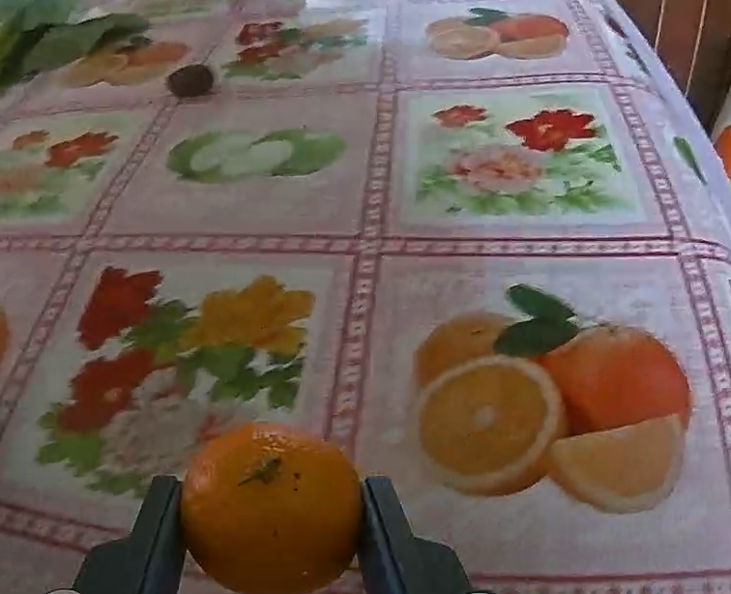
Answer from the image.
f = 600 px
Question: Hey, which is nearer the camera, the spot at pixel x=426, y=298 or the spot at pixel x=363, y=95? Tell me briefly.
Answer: The spot at pixel x=426, y=298.

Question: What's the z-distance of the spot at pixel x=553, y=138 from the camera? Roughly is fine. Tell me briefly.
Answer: Estimated at 254 millimetres.

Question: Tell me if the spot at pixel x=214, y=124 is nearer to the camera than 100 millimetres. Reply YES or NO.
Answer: NO

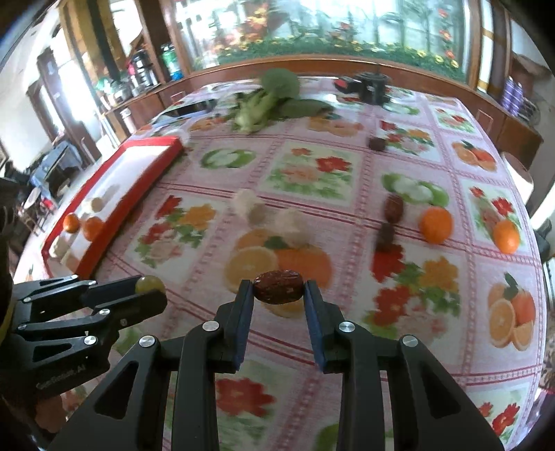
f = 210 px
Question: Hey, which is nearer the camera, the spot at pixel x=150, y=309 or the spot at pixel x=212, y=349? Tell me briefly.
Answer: The spot at pixel x=212, y=349.

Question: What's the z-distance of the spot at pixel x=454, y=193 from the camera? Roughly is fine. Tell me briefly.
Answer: Estimated at 181 millimetres.

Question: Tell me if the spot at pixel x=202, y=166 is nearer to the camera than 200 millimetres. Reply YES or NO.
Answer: NO

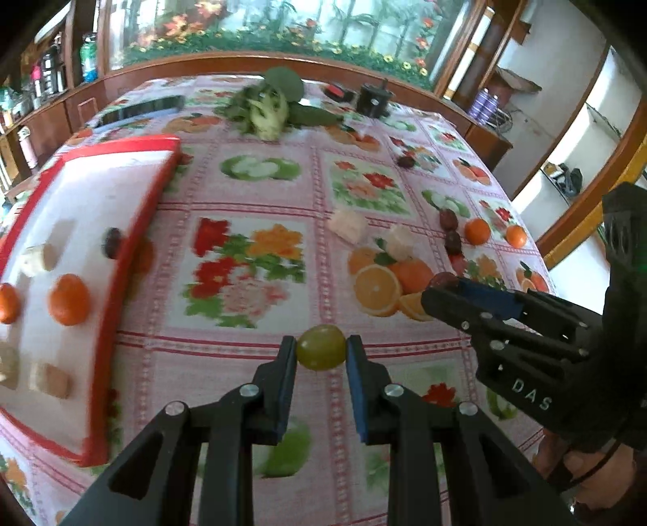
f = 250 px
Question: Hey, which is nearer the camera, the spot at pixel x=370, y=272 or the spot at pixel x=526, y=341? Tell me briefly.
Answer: The spot at pixel x=526, y=341.

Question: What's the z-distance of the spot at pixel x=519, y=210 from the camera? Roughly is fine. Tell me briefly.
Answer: Estimated at 1016 millimetres.

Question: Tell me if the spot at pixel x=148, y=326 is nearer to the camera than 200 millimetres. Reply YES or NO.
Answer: YES

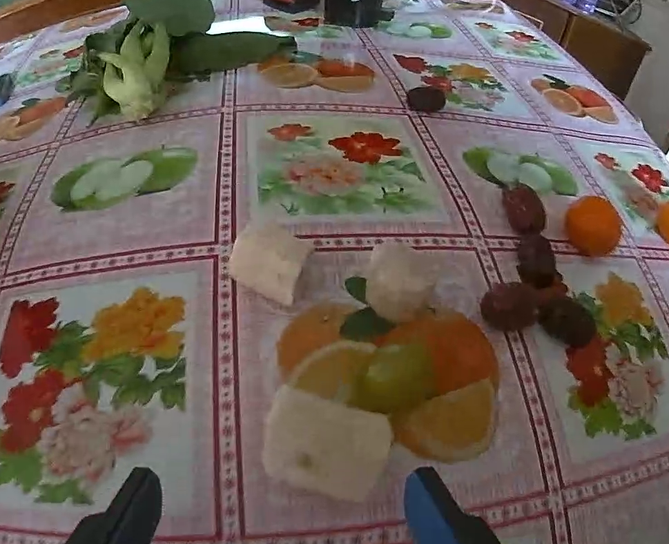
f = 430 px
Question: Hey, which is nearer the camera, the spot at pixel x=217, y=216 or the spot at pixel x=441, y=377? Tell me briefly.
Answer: The spot at pixel x=441, y=377.

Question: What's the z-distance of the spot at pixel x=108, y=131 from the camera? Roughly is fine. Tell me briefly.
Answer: Estimated at 241 millimetres.

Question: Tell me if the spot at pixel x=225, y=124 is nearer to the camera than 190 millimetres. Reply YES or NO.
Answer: NO

